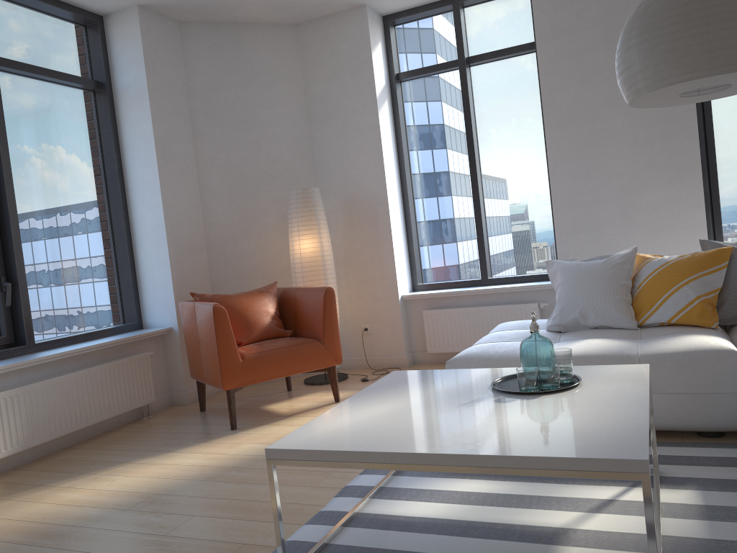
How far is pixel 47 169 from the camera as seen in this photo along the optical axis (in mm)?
4433

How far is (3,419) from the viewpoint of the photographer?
3528 mm

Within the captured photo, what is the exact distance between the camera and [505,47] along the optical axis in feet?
17.2

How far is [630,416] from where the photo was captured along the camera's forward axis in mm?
1873

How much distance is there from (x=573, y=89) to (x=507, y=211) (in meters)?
1.13

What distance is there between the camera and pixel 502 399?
223 centimetres

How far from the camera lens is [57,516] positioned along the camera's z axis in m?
2.82

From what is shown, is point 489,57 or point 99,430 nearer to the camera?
point 99,430

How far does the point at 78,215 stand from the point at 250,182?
4.47 feet

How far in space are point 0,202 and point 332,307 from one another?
2.20 metres

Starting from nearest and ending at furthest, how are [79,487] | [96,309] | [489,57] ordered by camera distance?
[79,487]
[96,309]
[489,57]

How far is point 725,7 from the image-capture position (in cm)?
208

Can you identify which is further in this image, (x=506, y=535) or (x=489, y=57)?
(x=489, y=57)

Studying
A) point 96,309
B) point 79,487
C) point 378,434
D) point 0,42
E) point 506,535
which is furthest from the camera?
point 96,309

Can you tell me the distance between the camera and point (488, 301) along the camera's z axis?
203 inches

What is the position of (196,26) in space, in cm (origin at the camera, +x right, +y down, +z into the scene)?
(-139, -203, 517)

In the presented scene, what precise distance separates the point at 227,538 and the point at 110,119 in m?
3.56

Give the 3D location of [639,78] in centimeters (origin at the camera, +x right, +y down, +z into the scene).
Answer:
(97, -71, 229)

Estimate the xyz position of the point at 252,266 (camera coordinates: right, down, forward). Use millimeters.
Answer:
(-965, -81, 5331)

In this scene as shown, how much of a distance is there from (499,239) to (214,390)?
105 inches

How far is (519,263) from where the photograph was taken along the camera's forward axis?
17.5ft

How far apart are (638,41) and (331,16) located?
3.59 m

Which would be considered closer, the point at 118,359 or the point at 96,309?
the point at 118,359
